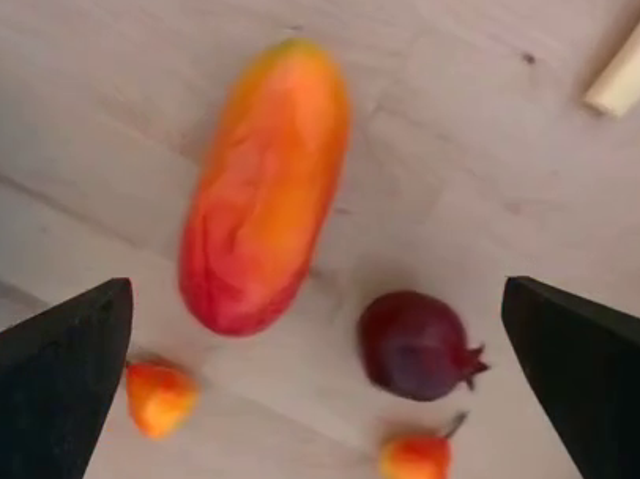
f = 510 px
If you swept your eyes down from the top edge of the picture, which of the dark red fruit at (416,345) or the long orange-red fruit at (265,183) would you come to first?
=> the long orange-red fruit
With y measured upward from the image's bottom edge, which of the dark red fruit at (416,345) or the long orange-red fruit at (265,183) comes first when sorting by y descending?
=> the long orange-red fruit
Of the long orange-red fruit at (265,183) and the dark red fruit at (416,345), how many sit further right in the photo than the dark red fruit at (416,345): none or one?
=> none
